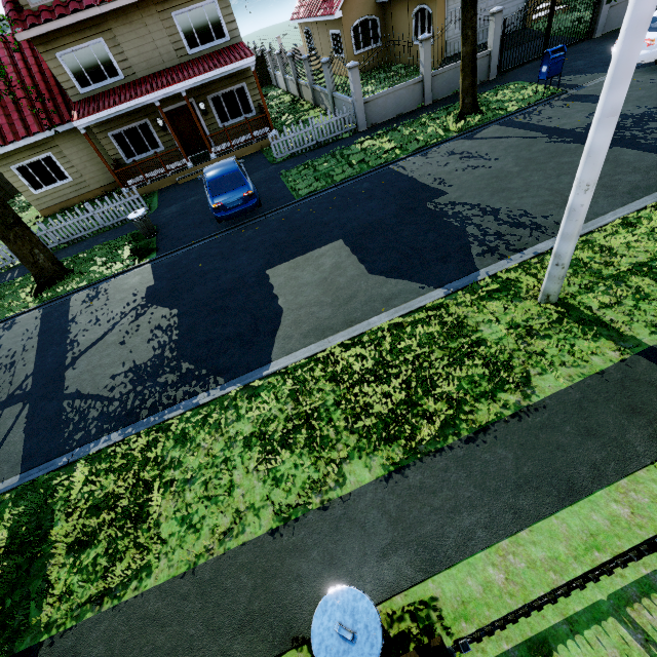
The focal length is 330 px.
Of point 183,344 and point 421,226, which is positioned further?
point 421,226

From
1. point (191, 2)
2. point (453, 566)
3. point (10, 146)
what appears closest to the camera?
point (453, 566)

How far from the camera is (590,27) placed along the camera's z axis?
51.5 ft

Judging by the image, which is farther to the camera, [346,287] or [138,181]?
[138,181]

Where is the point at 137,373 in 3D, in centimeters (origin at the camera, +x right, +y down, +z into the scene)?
(-448, 105, 769)

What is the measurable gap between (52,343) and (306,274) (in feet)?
24.8

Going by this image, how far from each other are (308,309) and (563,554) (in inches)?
233

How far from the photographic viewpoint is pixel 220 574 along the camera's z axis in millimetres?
4387

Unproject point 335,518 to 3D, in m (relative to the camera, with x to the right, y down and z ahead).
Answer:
(0.09, 2.61, 4.50)

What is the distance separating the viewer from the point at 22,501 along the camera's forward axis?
234 inches

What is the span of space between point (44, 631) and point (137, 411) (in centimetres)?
342

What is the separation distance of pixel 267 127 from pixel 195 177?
4248mm

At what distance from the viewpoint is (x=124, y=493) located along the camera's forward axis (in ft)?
18.4

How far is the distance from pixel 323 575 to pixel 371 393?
8.61ft

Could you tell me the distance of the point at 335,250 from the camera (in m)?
9.12

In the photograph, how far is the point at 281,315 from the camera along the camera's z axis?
308 inches

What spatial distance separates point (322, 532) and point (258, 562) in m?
0.94

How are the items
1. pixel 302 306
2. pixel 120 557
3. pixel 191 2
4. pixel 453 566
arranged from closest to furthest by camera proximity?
pixel 453 566
pixel 120 557
pixel 302 306
pixel 191 2

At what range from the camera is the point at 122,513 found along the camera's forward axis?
17.3 feet

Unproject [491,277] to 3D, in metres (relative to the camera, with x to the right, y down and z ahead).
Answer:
(3.50, -1.09, 7.06)

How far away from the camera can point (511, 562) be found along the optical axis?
3.77 meters

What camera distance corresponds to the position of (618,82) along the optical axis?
368 centimetres

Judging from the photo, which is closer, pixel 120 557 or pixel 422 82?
pixel 120 557
